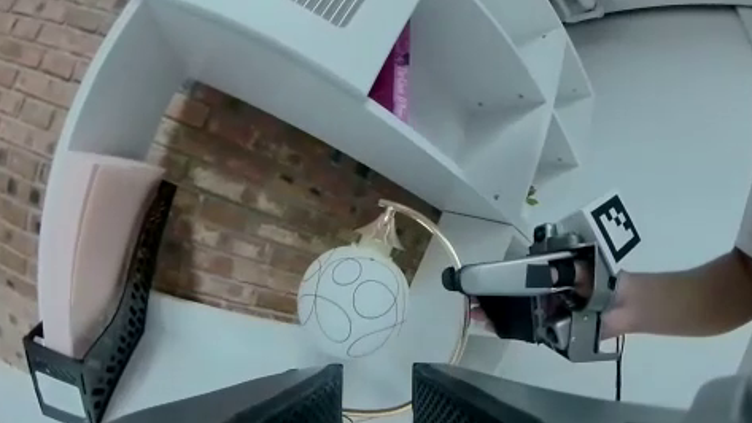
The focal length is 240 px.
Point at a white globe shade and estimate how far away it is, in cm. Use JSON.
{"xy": [352, 294], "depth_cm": 22.7}
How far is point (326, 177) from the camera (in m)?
0.583
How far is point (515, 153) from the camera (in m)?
0.515
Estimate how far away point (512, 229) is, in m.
0.487
